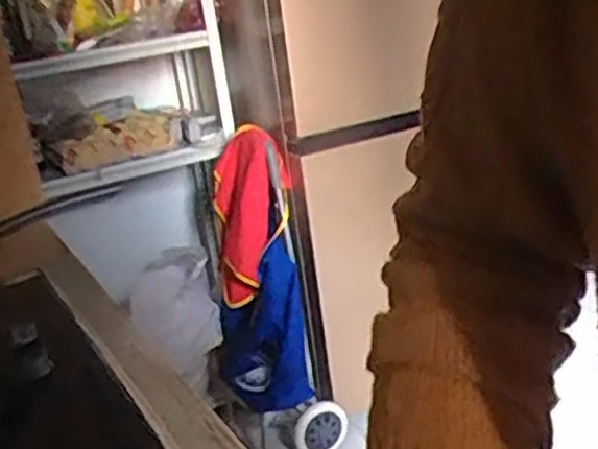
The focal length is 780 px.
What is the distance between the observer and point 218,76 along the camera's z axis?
1.715 m

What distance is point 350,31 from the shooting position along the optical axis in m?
1.686

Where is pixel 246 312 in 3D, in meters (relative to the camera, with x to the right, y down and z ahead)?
(-0.117, 0.197, 1.748)

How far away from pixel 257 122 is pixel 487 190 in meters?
1.427

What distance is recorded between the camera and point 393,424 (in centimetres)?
30.9

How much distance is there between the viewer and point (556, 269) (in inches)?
12.95

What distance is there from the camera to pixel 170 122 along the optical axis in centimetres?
176.6

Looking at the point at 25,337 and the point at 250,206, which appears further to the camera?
the point at 250,206

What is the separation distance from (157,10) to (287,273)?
639mm

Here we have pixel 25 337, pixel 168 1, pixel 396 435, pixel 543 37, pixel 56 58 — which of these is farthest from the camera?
pixel 168 1

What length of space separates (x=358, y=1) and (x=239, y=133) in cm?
38.5

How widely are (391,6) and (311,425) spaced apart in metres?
0.971

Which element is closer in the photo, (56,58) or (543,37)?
(543,37)

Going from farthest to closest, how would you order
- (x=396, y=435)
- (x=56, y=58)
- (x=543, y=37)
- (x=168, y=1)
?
(x=168, y=1), (x=56, y=58), (x=396, y=435), (x=543, y=37)

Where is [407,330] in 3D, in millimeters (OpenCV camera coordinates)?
(45, 44, 325)

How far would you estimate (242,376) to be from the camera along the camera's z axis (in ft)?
5.802

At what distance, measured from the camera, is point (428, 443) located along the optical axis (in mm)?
295

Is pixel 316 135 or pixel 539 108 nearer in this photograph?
pixel 539 108

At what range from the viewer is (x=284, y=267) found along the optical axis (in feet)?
5.607

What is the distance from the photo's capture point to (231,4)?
1636mm

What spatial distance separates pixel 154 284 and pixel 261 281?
9.89 inches

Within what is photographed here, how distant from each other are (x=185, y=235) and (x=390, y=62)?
71.3 centimetres

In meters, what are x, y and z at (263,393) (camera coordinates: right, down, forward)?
(-0.081, 0.384, 1.779)
